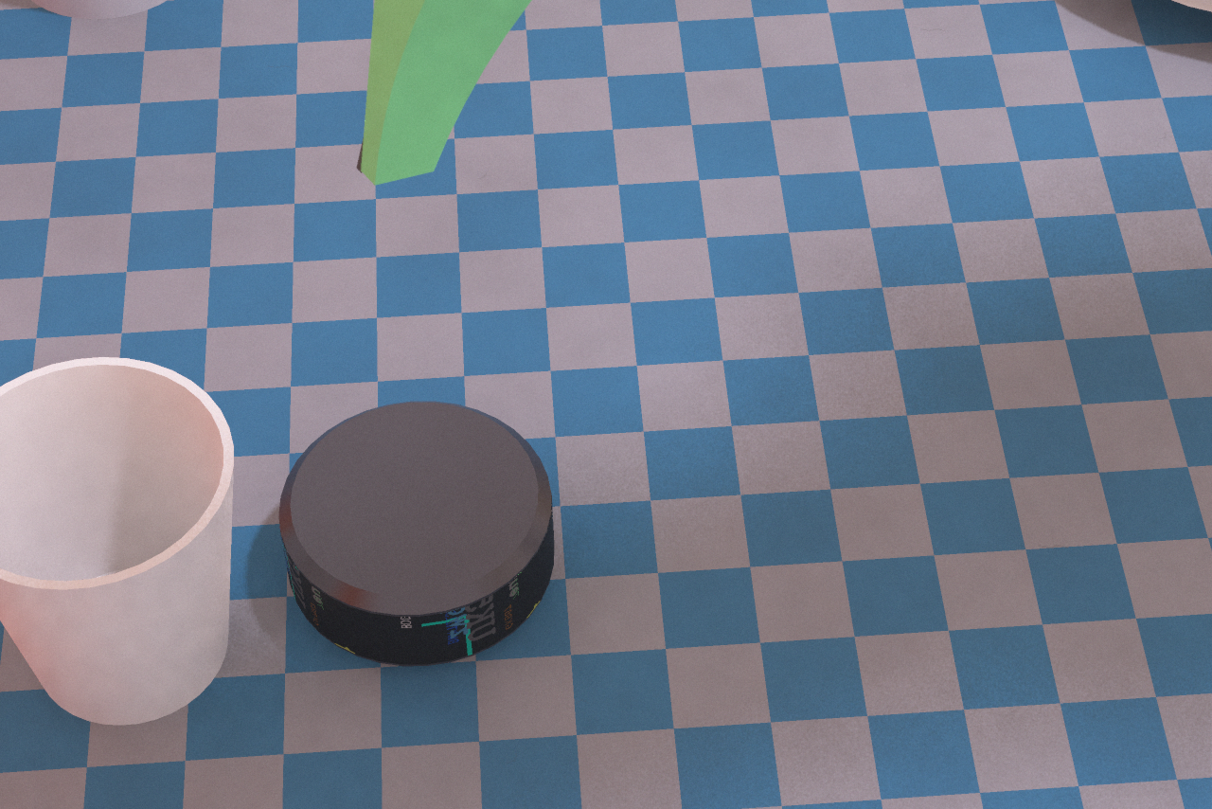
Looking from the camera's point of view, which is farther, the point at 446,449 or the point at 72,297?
the point at 72,297

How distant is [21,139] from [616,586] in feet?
1.004

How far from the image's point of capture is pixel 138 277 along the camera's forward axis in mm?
883

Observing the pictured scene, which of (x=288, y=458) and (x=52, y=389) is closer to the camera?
(x=52, y=389)

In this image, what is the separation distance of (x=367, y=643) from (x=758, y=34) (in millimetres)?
324

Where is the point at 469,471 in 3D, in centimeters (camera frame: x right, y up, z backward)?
(-4.3, -2.1, -77.7)

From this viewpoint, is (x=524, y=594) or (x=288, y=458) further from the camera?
(x=288, y=458)

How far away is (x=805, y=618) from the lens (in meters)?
0.782

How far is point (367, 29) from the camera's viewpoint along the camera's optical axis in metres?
0.968

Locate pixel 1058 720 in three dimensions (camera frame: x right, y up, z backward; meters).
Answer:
(0.137, -0.096, -0.755)

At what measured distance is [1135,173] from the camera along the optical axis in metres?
0.910

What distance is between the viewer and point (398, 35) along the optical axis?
401 mm

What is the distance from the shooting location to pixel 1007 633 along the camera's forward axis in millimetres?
777

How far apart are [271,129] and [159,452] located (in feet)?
0.690

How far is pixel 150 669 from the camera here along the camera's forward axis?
734mm

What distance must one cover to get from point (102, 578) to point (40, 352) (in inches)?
7.61

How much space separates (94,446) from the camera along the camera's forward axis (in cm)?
75.9

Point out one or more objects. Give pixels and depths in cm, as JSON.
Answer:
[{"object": "can", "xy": [418, 532], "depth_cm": 76.2}]
